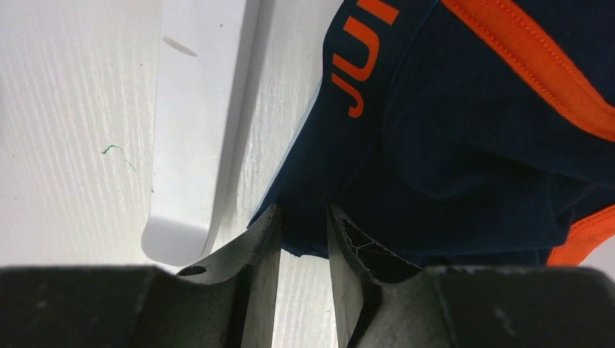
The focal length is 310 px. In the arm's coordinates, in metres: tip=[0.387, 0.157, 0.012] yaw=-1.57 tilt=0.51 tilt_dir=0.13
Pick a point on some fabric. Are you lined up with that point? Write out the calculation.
Fabric: at (464, 174)
Spot straight below the gripper: (302, 210)
Gap right in the picture ≈ 0.067 m
Gap up in the picture ≈ 0.024 m
Picture right, in the arm's axes = (cos(yaw), sin(yaw)) = (cos(-1.57), sin(-1.57)) = (0.001, -1.000)
Picture up, in the arm's axes = (-sin(yaw), cos(yaw)) = (1.000, 0.001)
Move = gap right * picture right + gap up * picture up = 0.067 * (0.001, -1.000) + 0.024 * (1.000, 0.001) = (0.024, -0.067) m
New position = tip + move = (0.387, 0.157) + (0.024, -0.067) = (0.411, 0.090) m
Distance to move = sqrt(0.024^2 + (-0.067)^2) = 0.071 m
Lined up (within 0.02 m)? 0.071 >= 0.02, so no
